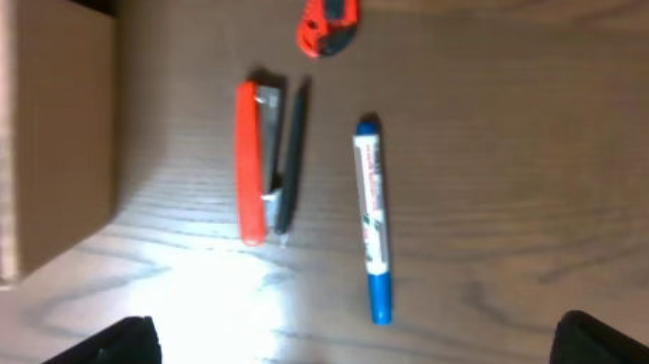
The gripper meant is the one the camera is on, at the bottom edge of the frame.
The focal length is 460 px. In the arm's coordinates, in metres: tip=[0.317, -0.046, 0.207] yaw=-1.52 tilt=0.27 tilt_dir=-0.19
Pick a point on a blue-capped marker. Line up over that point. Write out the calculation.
Blue-capped marker: at (367, 160)
Where the gripper would land: (332, 181)
Gap right in the picture ≈ 0.022 m
Gap up in the picture ≈ 0.016 m
Picture right, in the arm's axes = (cos(yaw), sin(yaw)) = (cos(-1.52), sin(-1.52)) = (0.051, -0.999)
Picture up, in the arm's axes = (-sin(yaw), cos(yaw)) = (0.999, 0.051)
Move = gap right * picture right + gap up * picture up = 0.022 * (0.051, -0.999) + 0.016 * (0.999, 0.051) = (0.017, -0.021) m
Goal = tip + move = (0.317, -0.046) + (0.017, -0.021) = (0.334, -0.067) m
Length of the move = sqrt(0.017^2 + (-0.021)^2) = 0.027 m
Lined up to begin with (within 0.02 m)? 0.027 >= 0.02, so no
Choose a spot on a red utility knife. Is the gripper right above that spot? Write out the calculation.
Red utility knife: at (326, 29)
Where the gripper would land: (332, 181)
Gap right in the picture ≈ -0.004 m
Gap up in the picture ≈ 0.097 m
Picture right, in the arm's axes = (cos(yaw), sin(yaw)) = (cos(-1.52), sin(-1.52)) = (0.051, -0.999)
Picture up, in the arm's axes = (-sin(yaw), cos(yaw)) = (0.999, 0.051)
Move = gap right * picture right + gap up * picture up = -0.004 * (0.051, -0.999) + 0.097 * (0.999, 0.051) = (0.097, 0.009) m
Goal = tip + move = (0.317, -0.046) + (0.097, 0.009) = (0.414, -0.037) m
Length of the move = sqrt(0.097^2 + 0.009^2) = 0.097 m
Lined up (within 0.02 m)? 0.097 >= 0.02, so no
